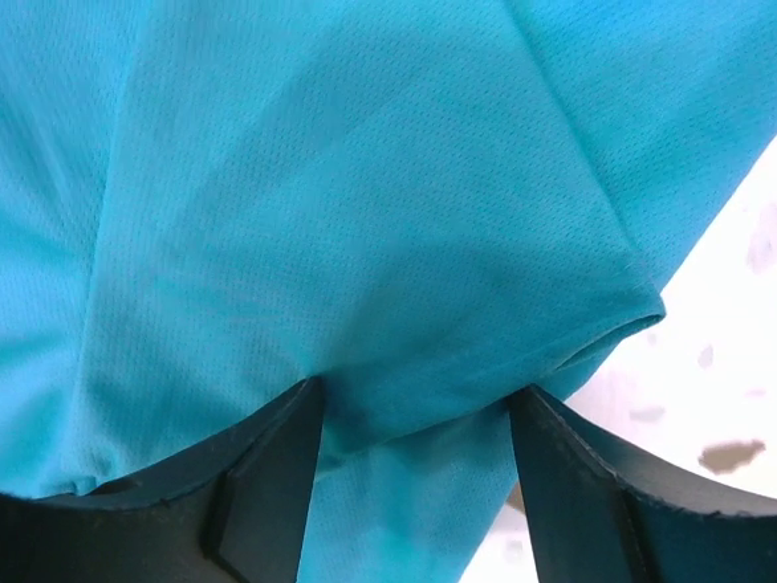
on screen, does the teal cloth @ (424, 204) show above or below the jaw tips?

above

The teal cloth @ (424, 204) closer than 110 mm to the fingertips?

yep

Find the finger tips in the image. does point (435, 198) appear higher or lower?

higher

